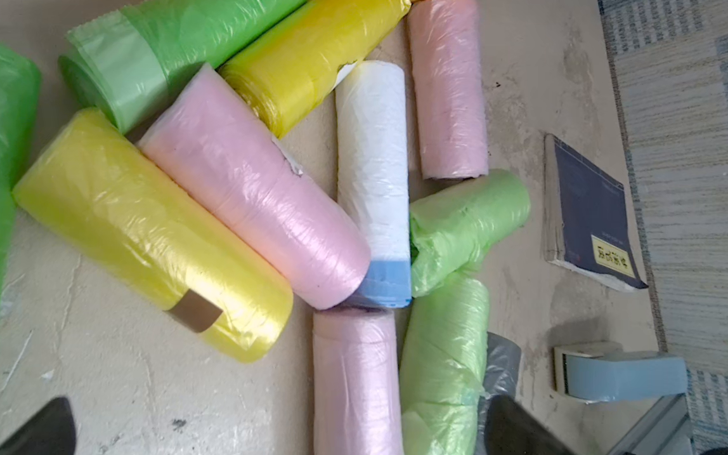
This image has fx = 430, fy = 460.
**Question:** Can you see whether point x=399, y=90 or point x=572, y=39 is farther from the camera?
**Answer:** point x=572, y=39

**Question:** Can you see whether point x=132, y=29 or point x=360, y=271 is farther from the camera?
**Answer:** point x=360, y=271

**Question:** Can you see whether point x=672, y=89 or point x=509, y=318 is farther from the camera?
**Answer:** point x=672, y=89

